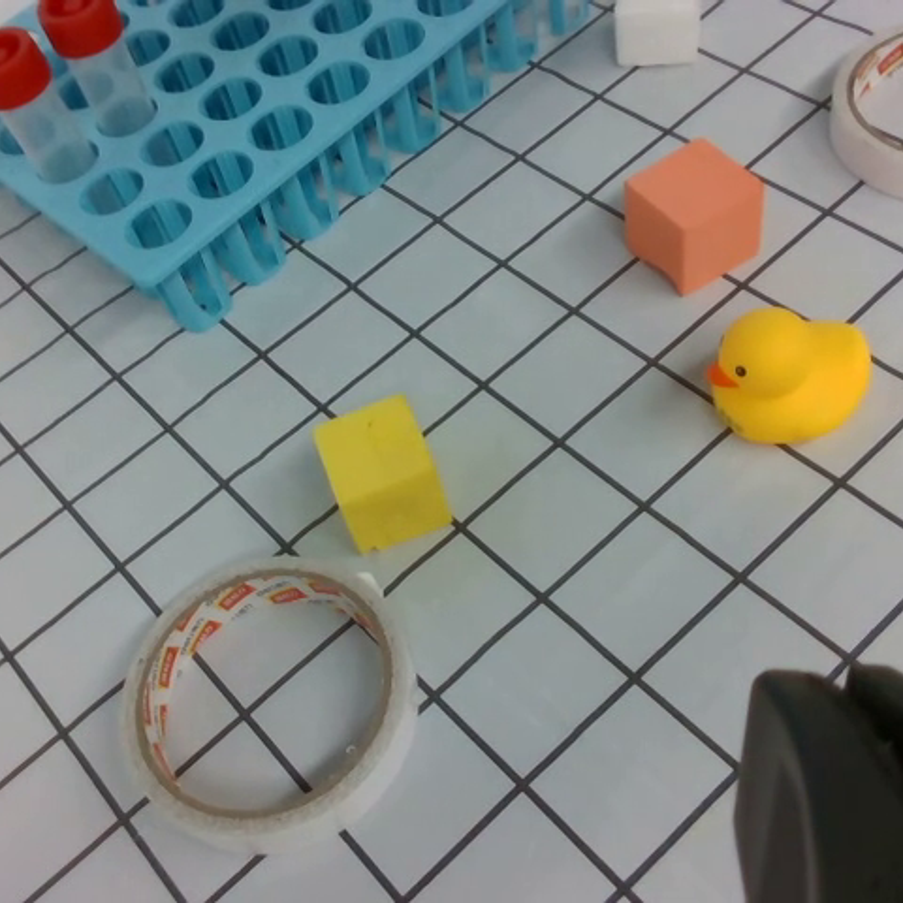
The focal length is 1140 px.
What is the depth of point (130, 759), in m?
0.35
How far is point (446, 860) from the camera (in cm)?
32.8
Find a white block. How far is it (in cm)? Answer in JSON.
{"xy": [659, 29], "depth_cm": 50.5}
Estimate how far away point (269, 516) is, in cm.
41.2
